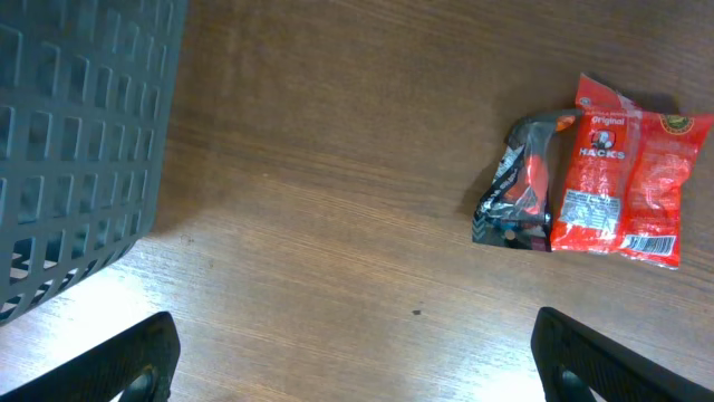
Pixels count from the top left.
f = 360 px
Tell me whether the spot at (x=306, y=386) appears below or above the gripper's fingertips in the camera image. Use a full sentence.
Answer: The spot at (x=306, y=386) appears below the gripper's fingertips in the camera image.
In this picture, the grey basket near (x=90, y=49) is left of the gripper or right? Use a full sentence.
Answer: Relative to the gripper, the grey basket near (x=90, y=49) is on the left.
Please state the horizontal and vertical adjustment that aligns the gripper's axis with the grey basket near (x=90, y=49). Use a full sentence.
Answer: The in-plane displacement from the gripper axis to the grey basket near (x=90, y=49) amounts to 16.7 cm to the left and 5.9 cm up.
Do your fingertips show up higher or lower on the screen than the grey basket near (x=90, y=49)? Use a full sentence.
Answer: In the 2D image, the fingertips appear lower than the grey basket near (x=90, y=49).
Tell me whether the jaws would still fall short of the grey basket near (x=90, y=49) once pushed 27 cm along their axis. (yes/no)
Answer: No.
